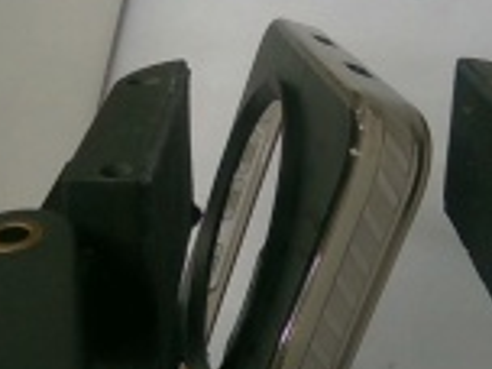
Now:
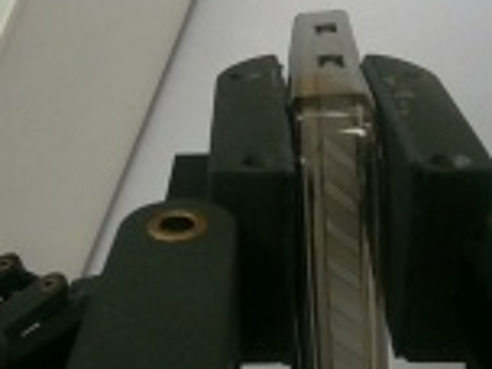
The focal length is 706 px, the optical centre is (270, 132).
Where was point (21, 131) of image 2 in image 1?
out of view
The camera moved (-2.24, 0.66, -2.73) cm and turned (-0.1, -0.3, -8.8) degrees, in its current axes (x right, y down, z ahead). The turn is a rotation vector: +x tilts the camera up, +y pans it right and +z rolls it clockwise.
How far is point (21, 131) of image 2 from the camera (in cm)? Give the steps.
Match in image 1: out of view, so can't triangulate
Depth by eye ≈ 31.1 cm
